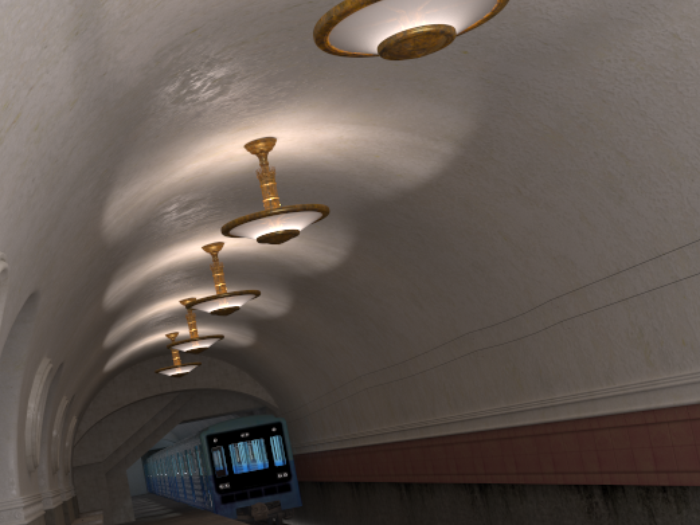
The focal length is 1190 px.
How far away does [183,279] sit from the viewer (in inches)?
708

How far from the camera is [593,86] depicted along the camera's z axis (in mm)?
8707

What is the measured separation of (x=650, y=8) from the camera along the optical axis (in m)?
7.55

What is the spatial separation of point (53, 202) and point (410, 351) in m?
9.81

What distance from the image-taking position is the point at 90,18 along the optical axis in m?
5.77

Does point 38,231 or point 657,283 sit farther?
point 657,283

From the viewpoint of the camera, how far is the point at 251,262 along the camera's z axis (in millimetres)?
17300

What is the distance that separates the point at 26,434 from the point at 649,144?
665cm

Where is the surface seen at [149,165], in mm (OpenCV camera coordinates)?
(-1676, -812, 9952)

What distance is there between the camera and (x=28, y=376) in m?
11.2

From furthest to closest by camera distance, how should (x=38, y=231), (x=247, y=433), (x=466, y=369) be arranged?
(x=247, y=433)
(x=466, y=369)
(x=38, y=231)

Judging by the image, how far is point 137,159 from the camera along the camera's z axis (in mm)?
9402

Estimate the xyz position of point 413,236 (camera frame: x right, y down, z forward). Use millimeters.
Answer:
(700, -280, 13635)

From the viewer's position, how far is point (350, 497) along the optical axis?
24.5 metres

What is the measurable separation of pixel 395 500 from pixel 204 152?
37.6ft

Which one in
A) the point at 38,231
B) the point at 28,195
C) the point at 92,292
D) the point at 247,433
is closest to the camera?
the point at 28,195

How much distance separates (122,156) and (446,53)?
2.50m

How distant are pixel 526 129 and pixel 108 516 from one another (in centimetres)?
2295

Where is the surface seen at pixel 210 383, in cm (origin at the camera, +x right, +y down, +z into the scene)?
(-350, 303, 2962)

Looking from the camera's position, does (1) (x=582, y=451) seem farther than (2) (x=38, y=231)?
Yes

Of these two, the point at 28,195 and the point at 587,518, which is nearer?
the point at 28,195

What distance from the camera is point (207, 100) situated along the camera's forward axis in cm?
904

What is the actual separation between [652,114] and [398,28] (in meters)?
3.18
